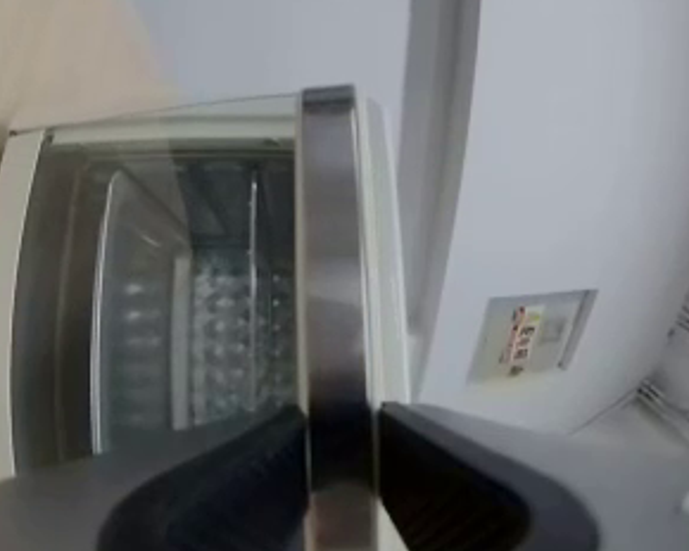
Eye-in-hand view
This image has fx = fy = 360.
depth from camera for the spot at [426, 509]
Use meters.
The depth is 0.083 meters.
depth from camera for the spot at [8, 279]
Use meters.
The depth is 0.168 meters.
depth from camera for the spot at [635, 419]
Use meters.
The depth is 1.781 meters.
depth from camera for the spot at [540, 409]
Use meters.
The depth is 1.685 meters.
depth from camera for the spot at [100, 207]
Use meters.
The depth is 0.209 meters.
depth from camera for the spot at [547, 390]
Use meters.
The depth is 1.619 meters.
